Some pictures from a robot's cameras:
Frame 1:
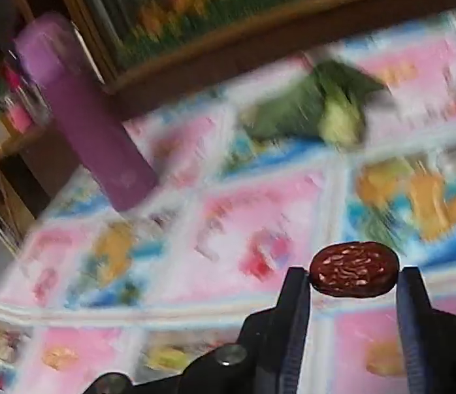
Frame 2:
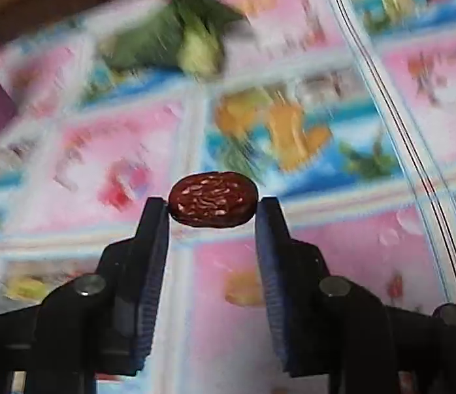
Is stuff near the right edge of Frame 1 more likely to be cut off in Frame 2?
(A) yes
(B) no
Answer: (B)
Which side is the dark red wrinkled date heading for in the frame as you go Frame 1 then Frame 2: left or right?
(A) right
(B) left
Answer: (B)
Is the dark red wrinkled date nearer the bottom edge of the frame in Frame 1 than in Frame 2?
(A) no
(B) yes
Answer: (B)
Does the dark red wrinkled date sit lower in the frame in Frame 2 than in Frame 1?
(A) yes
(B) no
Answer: (B)
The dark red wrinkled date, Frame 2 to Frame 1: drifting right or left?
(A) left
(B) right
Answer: (B)
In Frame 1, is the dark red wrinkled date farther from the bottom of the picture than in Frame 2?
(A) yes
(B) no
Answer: (B)
